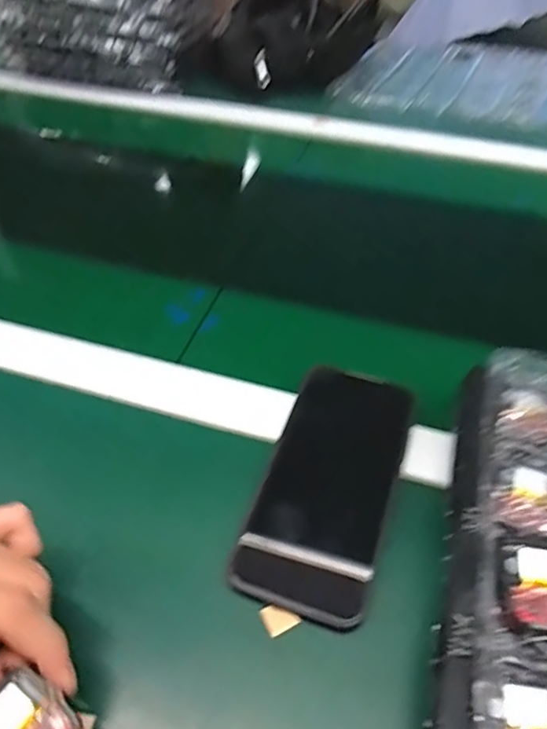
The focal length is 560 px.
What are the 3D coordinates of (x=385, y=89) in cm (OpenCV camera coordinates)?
(15.7, -38.5, 76.6)

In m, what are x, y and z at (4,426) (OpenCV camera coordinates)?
(-0.180, 0.041, 0.381)

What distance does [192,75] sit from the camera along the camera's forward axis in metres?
0.770

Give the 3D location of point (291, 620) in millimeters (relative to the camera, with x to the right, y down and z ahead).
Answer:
(10, 135, 304)

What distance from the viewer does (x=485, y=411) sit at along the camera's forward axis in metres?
0.330

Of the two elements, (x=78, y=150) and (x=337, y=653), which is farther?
(x=78, y=150)

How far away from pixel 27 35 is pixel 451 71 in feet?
1.940

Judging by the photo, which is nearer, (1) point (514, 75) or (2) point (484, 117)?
(2) point (484, 117)

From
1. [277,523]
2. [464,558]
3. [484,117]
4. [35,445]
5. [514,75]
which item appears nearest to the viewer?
[464,558]

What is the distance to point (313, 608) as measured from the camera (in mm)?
304

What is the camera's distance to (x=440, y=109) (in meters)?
0.688

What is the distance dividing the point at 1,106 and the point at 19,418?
0.653 metres

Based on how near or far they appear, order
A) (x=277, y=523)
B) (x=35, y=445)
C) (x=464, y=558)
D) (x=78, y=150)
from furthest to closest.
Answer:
(x=78, y=150) → (x=35, y=445) → (x=277, y=523) → (x=464, y=558)

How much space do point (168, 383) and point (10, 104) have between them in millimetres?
654

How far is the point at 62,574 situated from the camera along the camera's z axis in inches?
13.20

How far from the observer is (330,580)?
1.003 feet

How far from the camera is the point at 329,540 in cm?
31.9

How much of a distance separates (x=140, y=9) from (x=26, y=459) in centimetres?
60.1

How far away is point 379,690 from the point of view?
11.34 inches

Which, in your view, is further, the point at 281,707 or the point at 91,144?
the point at 91,144

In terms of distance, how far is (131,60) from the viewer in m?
0.736

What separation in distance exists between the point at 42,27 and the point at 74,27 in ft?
0.143

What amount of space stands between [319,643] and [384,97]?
67.3 cm
